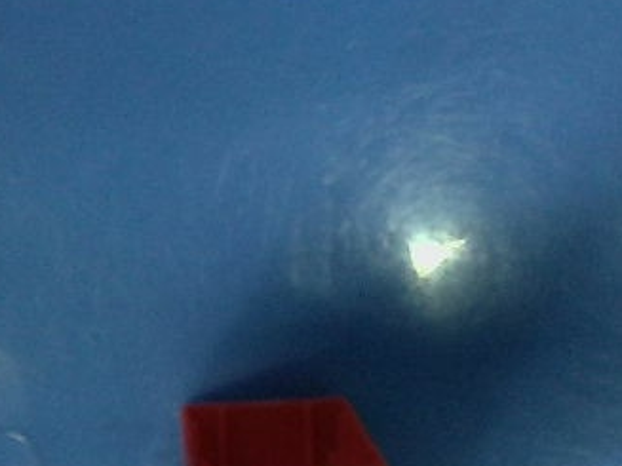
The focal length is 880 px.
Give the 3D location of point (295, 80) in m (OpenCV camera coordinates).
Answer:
(-0.003, -0.028, 0.161)

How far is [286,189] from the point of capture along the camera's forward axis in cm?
16.4

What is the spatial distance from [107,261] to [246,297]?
0.03 meters

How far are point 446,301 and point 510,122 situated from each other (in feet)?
0.12

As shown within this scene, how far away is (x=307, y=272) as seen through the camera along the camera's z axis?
0.17 meters

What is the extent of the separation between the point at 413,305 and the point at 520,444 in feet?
0.12

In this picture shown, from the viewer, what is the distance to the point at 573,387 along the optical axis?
181mm

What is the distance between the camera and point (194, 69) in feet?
0.52

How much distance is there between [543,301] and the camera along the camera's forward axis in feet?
0.58

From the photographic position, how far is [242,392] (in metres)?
0.17

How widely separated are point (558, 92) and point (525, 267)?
34mm

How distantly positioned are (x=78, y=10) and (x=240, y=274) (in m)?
0.06

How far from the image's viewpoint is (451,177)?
170mm

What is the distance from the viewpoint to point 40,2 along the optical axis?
0.15 metres

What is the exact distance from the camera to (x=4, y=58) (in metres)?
0.15

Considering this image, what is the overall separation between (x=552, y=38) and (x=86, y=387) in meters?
0.11

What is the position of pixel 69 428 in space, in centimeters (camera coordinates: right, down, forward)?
(-4.5, 3.7, 16.3)

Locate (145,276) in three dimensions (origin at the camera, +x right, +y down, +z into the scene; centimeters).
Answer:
(-3.1, 0.8, 16.1)
